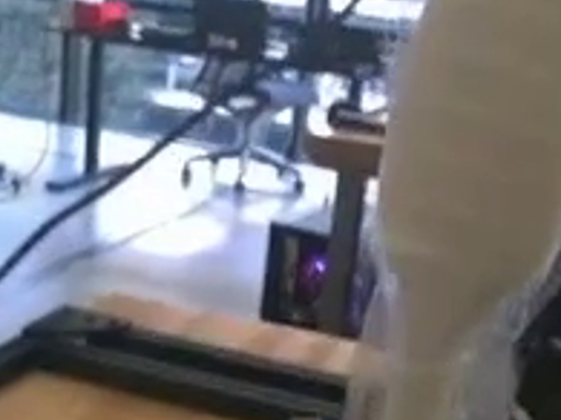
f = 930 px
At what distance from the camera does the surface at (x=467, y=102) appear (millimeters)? Roughly 77 millimeters
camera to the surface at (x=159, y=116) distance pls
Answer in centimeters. Roughly 472.9 centimeters
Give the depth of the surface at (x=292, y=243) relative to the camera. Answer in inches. Roughly 98.3 inches
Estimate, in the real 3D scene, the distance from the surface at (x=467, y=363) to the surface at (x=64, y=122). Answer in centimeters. Roughly 498.9 centimeters
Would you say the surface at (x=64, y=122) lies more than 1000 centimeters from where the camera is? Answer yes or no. No
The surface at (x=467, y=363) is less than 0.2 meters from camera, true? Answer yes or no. Yes
